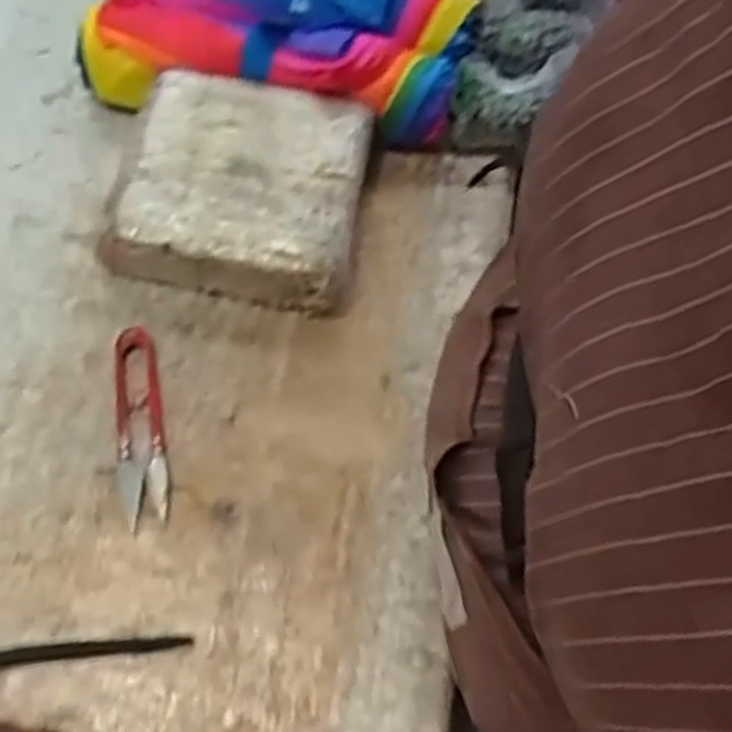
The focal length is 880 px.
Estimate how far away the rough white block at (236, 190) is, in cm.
51.4
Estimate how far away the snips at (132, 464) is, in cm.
48.6
